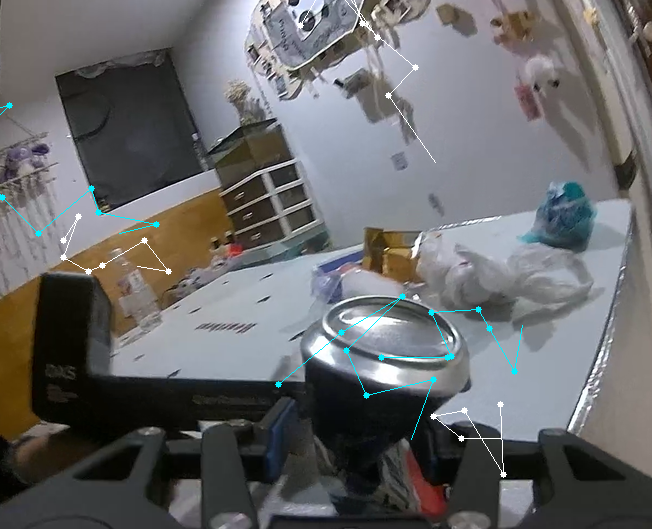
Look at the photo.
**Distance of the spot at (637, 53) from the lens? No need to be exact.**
1.9 meters

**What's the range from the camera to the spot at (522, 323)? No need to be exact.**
0.3 meters

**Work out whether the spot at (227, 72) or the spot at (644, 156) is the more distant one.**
the spot at (227, 72)

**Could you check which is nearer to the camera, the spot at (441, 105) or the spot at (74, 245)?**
the spot at (441, 105)

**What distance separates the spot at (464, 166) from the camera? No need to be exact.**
1.2 meters

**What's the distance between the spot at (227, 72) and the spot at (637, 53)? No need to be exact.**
2.6 meters

